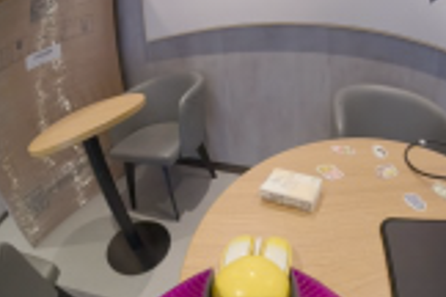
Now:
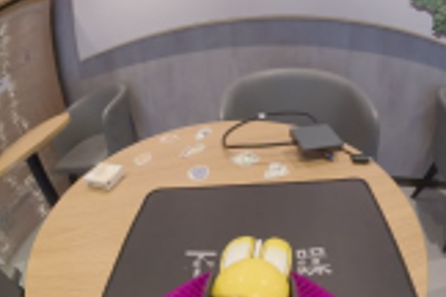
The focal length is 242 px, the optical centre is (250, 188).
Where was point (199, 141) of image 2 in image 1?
[384, 160]
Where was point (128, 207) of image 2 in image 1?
[362, 240]
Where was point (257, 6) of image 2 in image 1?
[357, 17]
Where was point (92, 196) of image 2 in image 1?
[282, 216]
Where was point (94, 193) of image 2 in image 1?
[282, 212]
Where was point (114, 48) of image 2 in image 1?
[191, 33]
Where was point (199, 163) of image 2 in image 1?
[406, 189]
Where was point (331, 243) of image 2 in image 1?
out of view
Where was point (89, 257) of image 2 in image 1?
out of view
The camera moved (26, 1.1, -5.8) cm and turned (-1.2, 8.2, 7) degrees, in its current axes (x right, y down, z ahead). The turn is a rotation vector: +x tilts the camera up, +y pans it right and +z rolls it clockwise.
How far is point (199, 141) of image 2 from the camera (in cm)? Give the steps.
Same point in image 1: (384, 160)
Lens distortion: too large to triangulate
Depth ~ 44.3 cm
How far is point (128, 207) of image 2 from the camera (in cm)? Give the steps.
Same point in image 1: (362, 240)
Lens distortion: too large to triangulate
Depth ~ 30.4 cm
